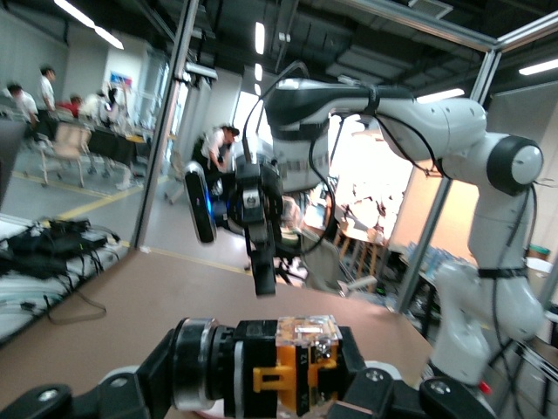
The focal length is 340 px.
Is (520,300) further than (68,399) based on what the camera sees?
Yes

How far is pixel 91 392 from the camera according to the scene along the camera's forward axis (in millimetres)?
113

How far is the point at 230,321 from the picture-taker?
106.6cm

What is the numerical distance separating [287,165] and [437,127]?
27.5 cm

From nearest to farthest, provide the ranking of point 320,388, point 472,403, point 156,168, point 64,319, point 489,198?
point 472,403, point 320,388, point 489,198, point 64,319, point 156,168

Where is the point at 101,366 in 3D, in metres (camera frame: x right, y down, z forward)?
(-0.394, 0.333, 0.731)

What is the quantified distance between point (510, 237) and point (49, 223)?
4.740 ft

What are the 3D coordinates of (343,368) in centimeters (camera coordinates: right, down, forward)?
(2.3, 5.8, 12.6)

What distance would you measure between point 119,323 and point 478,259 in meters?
0.904

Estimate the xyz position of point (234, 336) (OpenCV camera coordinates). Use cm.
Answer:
(-1.8, 4.8, 13.1)

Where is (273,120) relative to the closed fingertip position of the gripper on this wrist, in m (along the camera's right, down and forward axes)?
(-0.003, -0.204, 0.356)

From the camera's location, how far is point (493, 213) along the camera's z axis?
0.691 m

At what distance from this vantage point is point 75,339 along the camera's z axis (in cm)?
79.2

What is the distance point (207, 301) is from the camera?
1150mm

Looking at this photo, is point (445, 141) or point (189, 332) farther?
point (445, 141)

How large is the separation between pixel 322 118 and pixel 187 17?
97.1cm

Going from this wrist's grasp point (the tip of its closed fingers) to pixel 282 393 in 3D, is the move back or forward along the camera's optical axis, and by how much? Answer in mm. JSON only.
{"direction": "back", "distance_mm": 40}

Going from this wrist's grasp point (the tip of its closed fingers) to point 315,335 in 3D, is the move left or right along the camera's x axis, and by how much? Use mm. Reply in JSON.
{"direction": "right", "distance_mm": 24}

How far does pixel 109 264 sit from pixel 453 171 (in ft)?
3.778

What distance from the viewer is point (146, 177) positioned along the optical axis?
133.0 cm

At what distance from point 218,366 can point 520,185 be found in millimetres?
680

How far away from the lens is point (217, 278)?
1381 mm

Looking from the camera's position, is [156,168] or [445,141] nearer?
[445,141]

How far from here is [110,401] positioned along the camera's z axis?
100mm

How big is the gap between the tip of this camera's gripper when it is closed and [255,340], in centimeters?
3.9

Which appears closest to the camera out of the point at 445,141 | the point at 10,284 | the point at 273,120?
the point at 273,120

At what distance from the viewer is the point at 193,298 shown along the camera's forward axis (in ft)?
3.786
